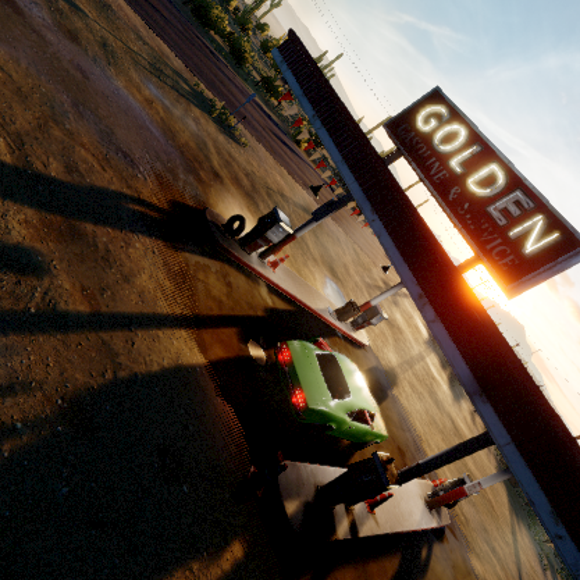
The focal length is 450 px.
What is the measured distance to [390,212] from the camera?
25.3 ft

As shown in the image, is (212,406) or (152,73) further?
(152,73)

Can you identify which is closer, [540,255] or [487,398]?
[487,398]

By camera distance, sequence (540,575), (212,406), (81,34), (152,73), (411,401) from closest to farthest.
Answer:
(212,406), (81,34), (152,73), (411,401), (540,575)

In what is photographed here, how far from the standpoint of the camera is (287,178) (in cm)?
2467

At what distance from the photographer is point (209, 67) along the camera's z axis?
75.2 ft

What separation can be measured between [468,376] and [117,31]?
49.4ft

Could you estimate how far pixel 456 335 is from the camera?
6.40 m

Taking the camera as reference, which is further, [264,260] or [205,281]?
[264,260]

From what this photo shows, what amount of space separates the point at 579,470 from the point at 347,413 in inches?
230

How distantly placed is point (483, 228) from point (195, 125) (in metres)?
11.2

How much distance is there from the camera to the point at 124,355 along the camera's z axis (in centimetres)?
686

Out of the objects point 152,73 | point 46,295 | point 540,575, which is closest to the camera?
point 46,295

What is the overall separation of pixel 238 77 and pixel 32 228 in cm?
2698

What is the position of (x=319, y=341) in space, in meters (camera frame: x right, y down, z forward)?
(0.79, 1.38, 12.36)

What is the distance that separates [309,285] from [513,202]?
9.46 metres

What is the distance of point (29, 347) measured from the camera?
554cm

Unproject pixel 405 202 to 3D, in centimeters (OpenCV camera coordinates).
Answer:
(194, -150, 751)

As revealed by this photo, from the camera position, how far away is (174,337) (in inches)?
325

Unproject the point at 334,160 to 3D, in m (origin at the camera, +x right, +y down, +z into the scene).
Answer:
(0.88, -2.61, 8.80)

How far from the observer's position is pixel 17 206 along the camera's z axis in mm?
6536

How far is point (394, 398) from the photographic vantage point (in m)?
20.1

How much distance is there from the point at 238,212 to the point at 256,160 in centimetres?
674
